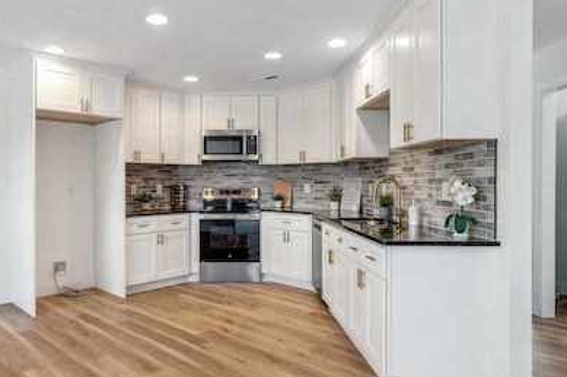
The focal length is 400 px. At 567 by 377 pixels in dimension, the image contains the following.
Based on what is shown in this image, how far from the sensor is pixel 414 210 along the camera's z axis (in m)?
3.35

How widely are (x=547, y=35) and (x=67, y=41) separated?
13.1ft

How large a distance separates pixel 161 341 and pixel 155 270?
158cm

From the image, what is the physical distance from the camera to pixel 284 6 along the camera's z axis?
276 centimetres

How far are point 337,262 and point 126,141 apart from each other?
2662 mm

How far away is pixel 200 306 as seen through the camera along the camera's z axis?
4.00 meters

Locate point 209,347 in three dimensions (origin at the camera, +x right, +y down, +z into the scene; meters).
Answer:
(-0.58, 1.21, 3.01)

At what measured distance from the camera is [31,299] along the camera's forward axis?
349cm

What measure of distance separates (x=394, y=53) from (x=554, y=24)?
1.39 meters

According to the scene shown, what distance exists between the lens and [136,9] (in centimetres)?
264

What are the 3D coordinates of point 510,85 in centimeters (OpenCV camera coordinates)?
(121, -57, 239)

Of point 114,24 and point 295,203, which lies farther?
point 295,203

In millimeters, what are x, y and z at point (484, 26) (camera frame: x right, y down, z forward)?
(1111, -918, 2449)

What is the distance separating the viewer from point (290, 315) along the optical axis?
3.83m

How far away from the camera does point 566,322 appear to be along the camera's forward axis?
3987 mm

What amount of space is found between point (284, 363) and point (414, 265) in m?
1.12

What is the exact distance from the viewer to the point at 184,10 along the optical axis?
2.72 meters

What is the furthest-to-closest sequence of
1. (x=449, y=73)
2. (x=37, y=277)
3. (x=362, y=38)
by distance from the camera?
(x=37, y=277), (x=362, y=38), (x=449, y=73)

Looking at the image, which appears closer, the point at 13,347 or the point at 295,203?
the point at 13,347

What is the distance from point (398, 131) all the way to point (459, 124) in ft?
1.83

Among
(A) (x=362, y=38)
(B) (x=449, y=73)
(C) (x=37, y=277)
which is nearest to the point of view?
(B) (x=449, y=73)

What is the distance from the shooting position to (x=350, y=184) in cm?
502
